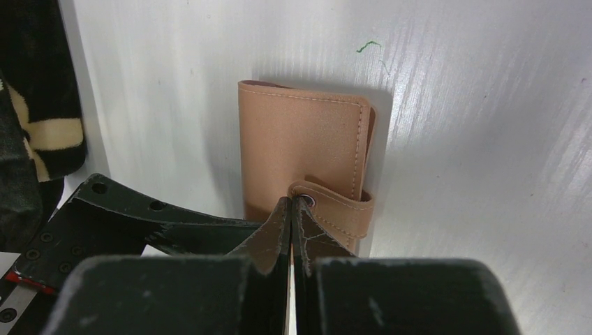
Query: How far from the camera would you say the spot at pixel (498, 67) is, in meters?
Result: 0.104 meters
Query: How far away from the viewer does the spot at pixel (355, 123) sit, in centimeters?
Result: 13.2 centimeters
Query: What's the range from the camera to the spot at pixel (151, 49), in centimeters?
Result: 22.1 centimeters
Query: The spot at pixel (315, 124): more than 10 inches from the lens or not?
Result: Nope
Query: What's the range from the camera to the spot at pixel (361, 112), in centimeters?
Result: 12.9 centimeters
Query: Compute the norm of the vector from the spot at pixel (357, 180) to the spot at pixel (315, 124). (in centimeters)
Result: 3.3 centimeters
